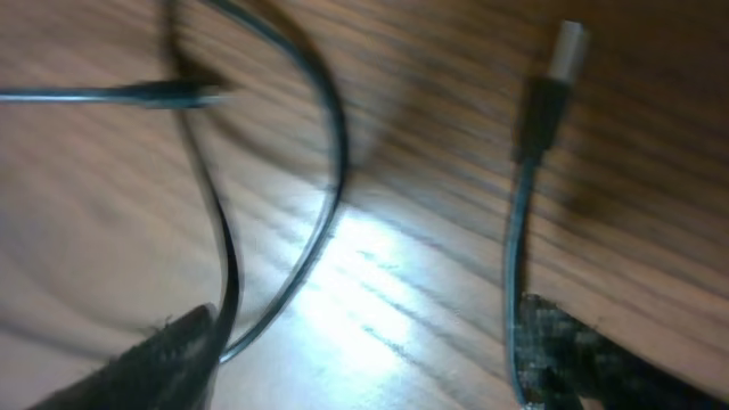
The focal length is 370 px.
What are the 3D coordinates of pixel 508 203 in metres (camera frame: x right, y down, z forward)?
(0.046, 0.000, 0.115)

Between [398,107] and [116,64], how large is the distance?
0.112 meters

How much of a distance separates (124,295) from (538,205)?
0.638 feet

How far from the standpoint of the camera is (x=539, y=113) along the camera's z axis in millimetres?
105

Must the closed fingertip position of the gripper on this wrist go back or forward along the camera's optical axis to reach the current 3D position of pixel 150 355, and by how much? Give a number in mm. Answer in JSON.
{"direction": "back", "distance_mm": 26}

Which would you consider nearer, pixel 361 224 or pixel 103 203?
pixel 361 224

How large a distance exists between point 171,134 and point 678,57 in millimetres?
164

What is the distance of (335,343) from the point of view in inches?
6.08

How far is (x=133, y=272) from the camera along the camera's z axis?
0.584ft

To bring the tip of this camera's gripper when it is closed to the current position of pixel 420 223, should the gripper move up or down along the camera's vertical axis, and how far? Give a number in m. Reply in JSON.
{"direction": "up", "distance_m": 0.028}

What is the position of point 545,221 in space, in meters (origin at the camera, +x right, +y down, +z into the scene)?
(0.057, 0.006, 0.114)

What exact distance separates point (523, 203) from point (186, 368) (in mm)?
101

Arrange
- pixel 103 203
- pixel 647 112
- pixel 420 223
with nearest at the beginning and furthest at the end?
1. pixel 647 112
2. pixel 420 223
3. pixel 103 203

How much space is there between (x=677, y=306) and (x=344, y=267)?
0.106 metres

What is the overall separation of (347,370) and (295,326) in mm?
29

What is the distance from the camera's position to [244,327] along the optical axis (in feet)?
0.549

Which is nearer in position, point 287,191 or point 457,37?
point 457,37

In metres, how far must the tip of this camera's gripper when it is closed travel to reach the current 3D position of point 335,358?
0.070

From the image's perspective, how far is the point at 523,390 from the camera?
135mm

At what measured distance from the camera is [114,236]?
0.174 meters

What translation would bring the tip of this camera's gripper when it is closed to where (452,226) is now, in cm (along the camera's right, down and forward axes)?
(3.1, -2.7, 2.8)

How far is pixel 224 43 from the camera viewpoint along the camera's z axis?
12.6 cm

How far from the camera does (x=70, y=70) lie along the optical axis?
150 mm

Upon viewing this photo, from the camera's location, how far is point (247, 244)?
0.496 feet

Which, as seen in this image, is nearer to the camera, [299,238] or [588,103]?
[588,103]

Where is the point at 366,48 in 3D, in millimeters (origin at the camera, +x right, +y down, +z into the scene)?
(2, -48, 113)

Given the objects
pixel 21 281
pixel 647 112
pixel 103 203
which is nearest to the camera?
pixel 647 112
